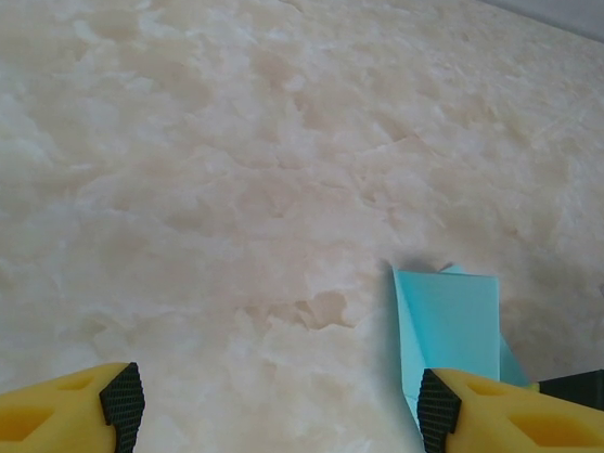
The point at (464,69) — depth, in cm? 49.4
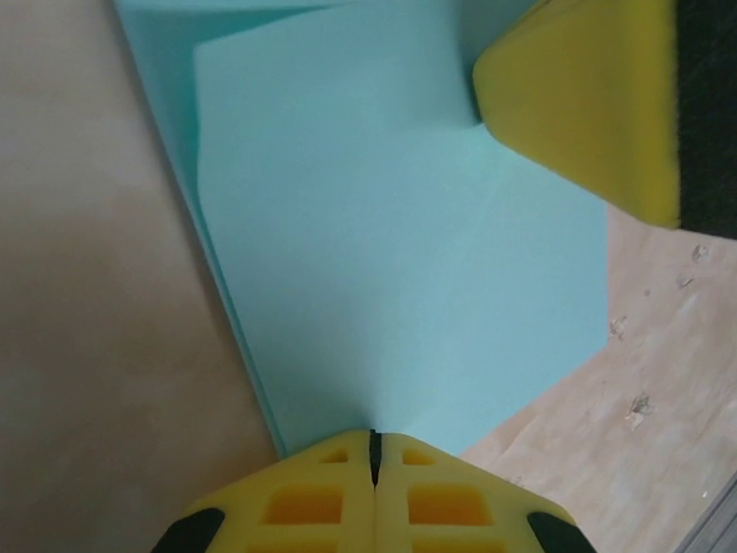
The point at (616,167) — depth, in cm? 6.9
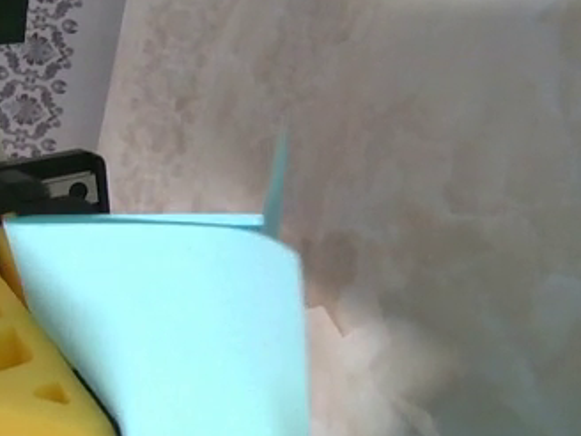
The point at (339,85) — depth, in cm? 22.7
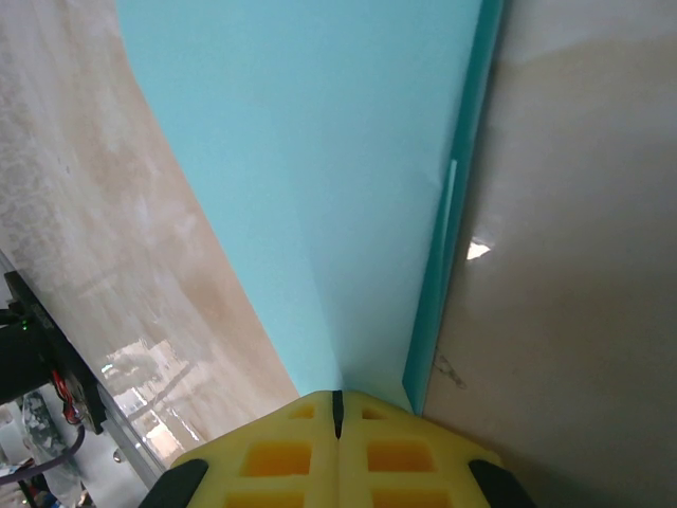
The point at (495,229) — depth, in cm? 5.6
